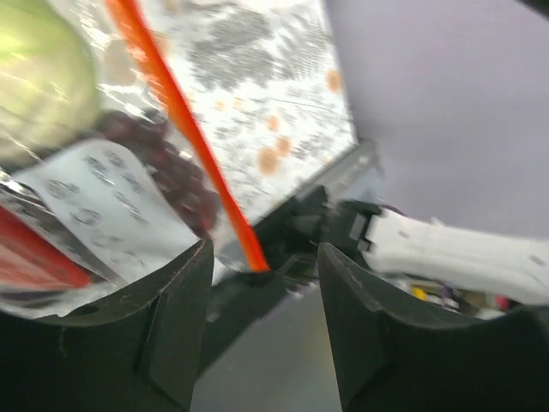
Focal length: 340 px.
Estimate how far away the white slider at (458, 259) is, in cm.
35.2
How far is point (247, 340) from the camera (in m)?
0.468
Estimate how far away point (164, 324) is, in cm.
8.3
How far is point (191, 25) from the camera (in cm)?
38.3
